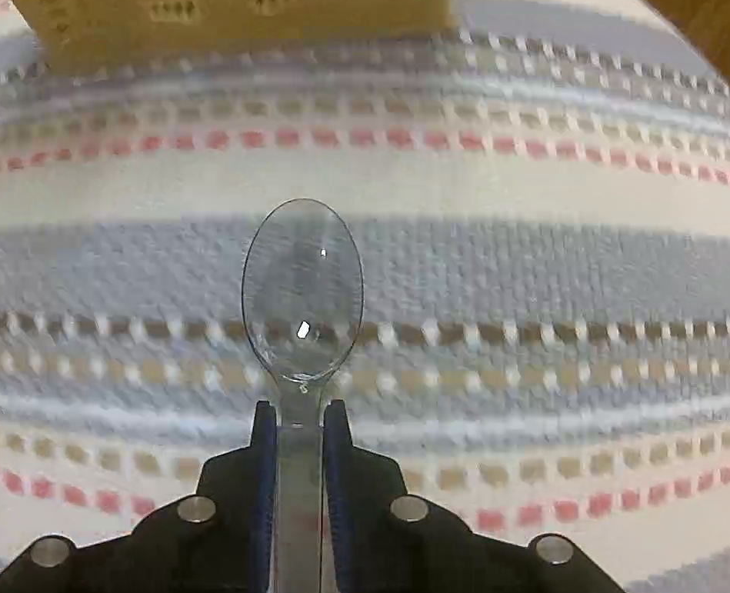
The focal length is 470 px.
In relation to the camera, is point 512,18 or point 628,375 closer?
point 628,375

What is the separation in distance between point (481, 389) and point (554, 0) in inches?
7.79

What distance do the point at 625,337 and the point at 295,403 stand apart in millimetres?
114

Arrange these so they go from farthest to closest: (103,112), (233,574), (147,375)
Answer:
(103,112) > (147,375) > (233,574)

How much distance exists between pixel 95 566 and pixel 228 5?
183 mm

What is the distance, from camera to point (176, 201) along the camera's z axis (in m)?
0.153

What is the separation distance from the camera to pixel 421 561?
71 millimetres

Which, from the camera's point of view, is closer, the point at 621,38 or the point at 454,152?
the point at 454,152

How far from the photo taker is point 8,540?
11.4 centimetres

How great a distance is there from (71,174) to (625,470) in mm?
229

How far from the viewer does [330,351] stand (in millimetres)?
139

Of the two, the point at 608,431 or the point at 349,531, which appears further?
the point at 608,431

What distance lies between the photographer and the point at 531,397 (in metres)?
0.141

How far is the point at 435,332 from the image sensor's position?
14.5 centimetres

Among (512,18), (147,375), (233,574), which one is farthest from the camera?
(512,18)

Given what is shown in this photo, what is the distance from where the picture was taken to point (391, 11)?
0.167m

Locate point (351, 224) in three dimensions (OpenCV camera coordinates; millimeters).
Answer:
(-4, -23, 154)

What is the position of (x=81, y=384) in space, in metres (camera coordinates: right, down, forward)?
(-0.092, 0.029, 0.133)

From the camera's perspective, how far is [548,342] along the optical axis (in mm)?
146

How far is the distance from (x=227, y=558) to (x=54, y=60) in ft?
0.710

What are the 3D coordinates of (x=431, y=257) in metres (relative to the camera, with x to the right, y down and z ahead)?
(0.021, -0.013, 0.152)

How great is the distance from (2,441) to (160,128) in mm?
132

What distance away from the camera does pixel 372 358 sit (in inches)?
5.57
